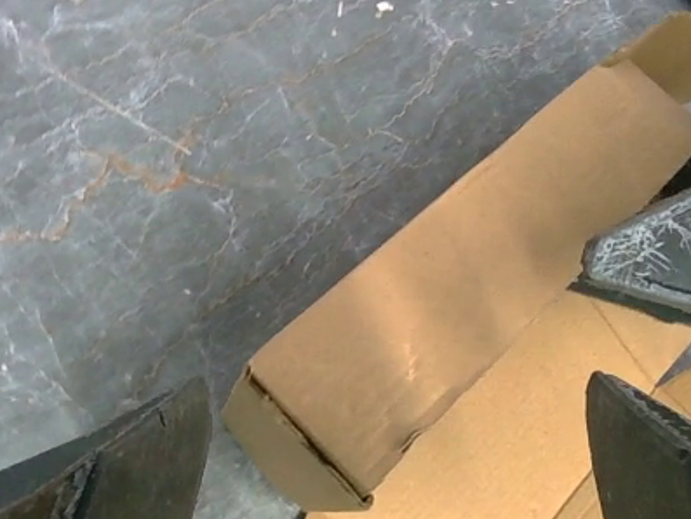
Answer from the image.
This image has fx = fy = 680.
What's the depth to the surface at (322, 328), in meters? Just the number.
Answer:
0.195
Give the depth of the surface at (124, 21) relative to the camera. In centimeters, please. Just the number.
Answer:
29.1
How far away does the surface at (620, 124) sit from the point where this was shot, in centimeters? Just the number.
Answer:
24.4
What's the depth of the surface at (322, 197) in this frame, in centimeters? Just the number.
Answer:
30.3
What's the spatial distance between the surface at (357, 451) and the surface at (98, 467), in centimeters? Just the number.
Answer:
10.0
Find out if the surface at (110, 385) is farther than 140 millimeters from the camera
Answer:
yes
